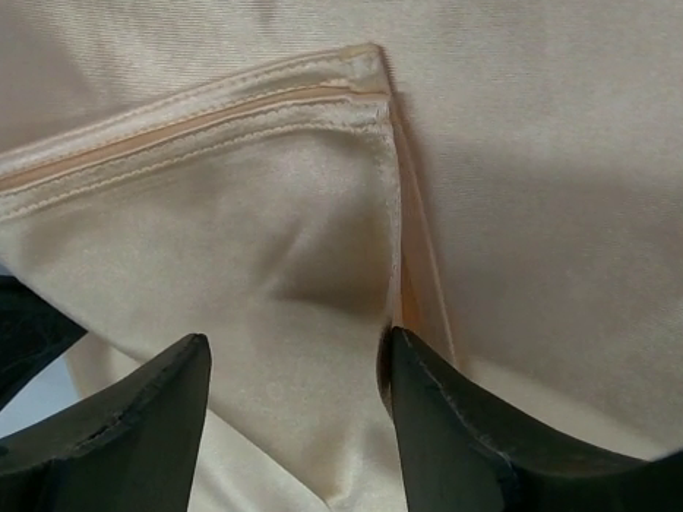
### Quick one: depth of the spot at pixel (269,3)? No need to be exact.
About 13 centimetres

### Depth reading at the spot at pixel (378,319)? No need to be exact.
About 16 centimetres

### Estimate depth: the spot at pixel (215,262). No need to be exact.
About 17 centimetres

